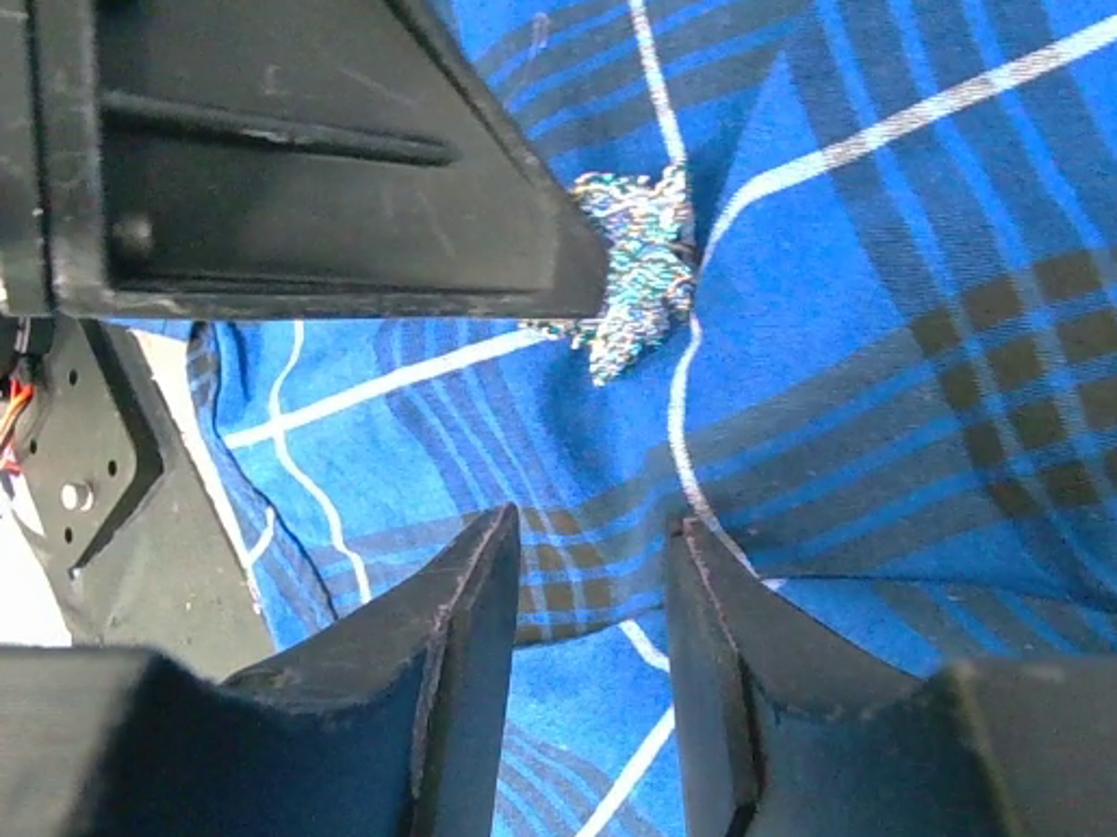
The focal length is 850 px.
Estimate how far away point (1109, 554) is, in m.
0.117
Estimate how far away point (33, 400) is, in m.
0.313
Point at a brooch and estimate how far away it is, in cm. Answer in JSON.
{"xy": [632, 269], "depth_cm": 15.4}
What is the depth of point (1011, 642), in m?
0.134
